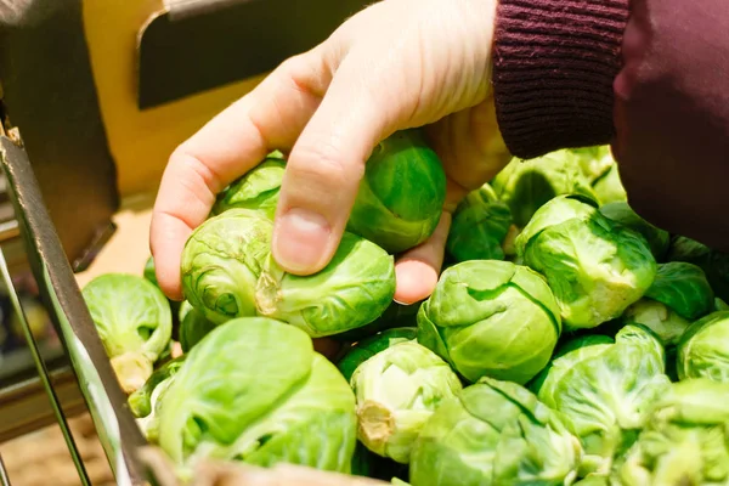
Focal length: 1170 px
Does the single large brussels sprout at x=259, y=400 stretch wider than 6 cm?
nope
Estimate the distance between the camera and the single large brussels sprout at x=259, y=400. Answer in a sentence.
The single large brussels sprout at x=259, y=400 sits about 25.6 cm away.
